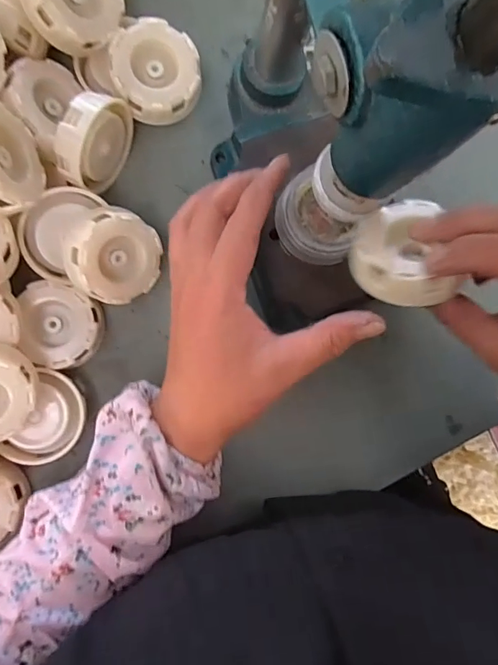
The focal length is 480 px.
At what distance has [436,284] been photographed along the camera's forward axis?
0.248 meters

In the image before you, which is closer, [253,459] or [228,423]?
[228,423]

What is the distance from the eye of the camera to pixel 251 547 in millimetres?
253

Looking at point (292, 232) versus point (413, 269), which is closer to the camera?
point (413, 269)

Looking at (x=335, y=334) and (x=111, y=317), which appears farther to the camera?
(x=111, y=317)

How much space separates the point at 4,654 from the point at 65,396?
0.145 metres

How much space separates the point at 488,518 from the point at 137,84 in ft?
2.557

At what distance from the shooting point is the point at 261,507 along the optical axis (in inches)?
13.68

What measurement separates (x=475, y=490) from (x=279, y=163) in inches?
27.33

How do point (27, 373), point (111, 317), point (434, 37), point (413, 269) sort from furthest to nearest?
point (111, 317), point (27, 373), point (413, 269), point (434, 37)

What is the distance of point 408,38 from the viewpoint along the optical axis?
0.135m

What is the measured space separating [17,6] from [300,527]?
355mm

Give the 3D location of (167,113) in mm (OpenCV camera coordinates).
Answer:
(-55, -150, 325)

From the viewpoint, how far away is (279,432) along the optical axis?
357 millimetres

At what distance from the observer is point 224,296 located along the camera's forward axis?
9.95 inches

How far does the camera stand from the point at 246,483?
1.137 ft

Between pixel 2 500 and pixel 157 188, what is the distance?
0.785 feet

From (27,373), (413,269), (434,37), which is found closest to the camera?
(434,37)

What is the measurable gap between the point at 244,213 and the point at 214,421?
114mm

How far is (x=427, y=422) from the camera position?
0.373 meters

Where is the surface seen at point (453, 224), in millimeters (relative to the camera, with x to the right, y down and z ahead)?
(105, -56, 245)

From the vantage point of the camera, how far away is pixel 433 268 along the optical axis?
0.243m

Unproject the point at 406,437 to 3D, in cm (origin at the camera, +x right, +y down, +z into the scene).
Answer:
(12.2, 8.1, 37.0)
